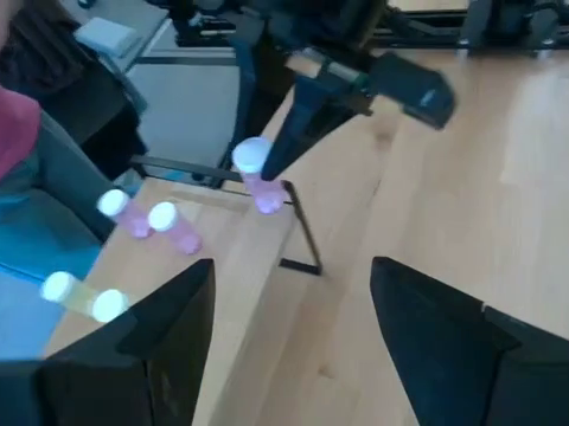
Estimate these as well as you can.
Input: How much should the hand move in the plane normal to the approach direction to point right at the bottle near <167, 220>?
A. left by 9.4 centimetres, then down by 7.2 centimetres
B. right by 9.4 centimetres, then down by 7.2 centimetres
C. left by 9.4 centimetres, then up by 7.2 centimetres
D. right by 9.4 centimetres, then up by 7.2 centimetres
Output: A
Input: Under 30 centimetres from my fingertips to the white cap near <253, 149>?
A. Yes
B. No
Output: A
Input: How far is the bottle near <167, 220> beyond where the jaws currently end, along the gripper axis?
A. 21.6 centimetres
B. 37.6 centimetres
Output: A
